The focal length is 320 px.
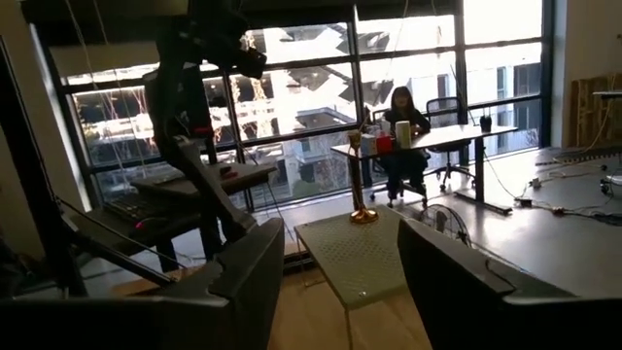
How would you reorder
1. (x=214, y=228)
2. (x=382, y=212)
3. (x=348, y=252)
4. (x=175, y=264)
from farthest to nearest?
1. (x=214, y=228)
2. (x=175, y=264)
3. (x=382, y=212)
4. (x=348, y=252)

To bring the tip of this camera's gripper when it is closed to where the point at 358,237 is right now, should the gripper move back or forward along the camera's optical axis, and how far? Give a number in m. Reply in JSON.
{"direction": "forward", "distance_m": 0.519}

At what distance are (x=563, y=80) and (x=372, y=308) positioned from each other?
215.02 inches

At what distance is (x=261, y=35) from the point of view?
11.734 ft

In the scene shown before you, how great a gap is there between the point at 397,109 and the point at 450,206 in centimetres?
120.4

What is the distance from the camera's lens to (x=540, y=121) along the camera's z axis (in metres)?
4.873

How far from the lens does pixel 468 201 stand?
349.1 cm

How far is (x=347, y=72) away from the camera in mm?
3884

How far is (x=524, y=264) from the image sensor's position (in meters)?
2.206

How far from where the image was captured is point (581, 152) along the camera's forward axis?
447.0 centimetres

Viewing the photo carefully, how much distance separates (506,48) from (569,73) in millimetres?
968

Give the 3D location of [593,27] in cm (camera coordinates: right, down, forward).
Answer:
(391.8, -210.3, 444.6)

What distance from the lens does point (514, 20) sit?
14.725 feet

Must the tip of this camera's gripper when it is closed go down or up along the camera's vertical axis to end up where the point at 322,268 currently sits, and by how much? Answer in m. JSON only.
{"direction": "down", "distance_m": 0.138}

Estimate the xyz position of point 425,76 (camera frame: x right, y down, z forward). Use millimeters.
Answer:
(1448, -1334, 4217)

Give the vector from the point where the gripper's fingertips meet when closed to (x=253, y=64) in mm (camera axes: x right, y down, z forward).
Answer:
(-140, -243, 526)

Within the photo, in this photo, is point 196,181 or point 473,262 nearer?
point 473,262

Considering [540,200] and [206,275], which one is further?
[540,200]

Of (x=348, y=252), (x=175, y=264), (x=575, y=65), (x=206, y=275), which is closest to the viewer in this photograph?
(x=206, y=275)

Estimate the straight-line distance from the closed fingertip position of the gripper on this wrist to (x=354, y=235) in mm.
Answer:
540

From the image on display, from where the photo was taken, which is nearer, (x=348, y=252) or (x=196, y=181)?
(x=348, y=252)

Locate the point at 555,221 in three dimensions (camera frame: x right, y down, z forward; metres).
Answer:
(2.105, 0.400, 2.762)

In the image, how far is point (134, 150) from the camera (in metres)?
3.565

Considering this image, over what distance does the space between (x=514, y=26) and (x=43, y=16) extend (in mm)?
5778

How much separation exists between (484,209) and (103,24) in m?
4.446

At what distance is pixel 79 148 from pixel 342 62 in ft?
10.300

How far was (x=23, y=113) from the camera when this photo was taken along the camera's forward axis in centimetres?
59.6
